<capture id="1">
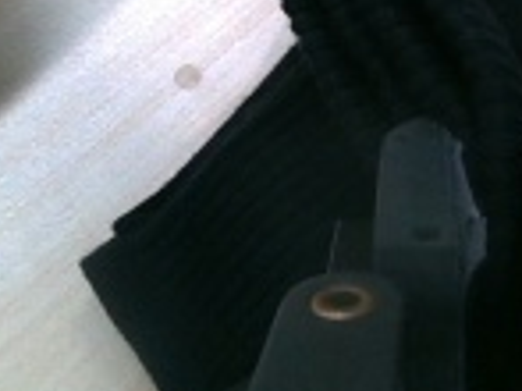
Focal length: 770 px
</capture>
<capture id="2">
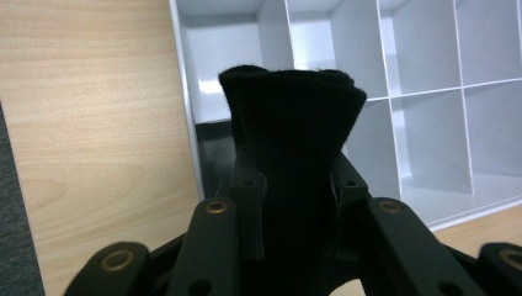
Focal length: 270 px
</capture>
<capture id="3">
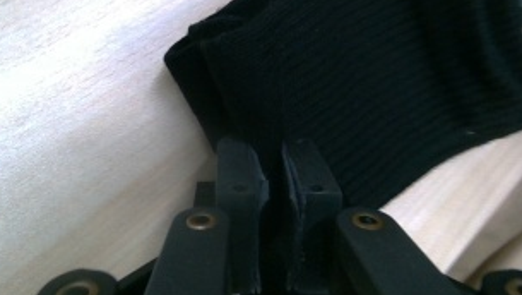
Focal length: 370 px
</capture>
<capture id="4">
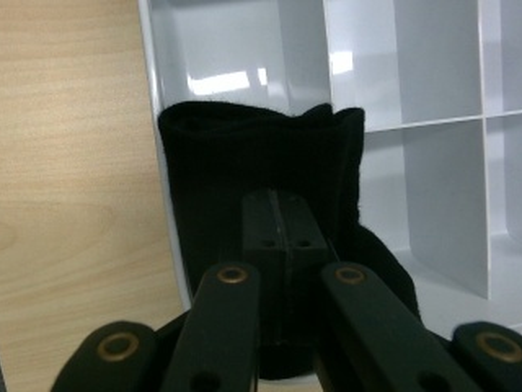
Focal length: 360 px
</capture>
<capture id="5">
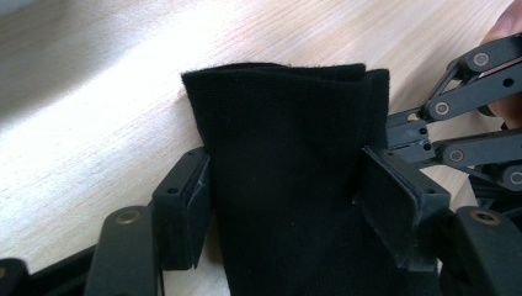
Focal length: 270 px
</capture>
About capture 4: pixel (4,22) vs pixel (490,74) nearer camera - Pixel (4,22)
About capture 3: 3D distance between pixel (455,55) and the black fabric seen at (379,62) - 1.1 inches
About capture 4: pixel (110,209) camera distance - 6.8 inches
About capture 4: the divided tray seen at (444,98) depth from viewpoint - 6.4 inches
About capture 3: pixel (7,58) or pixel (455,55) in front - Pixel (7,58)
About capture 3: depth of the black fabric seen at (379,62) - 4.7 inches
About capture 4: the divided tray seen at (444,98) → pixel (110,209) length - 6.5 inches
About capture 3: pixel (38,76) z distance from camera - 3.9 inches
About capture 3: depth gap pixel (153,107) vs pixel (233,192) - 1.4 inches
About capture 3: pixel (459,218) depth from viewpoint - 6.7 inches
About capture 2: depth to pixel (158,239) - 7.3 inches
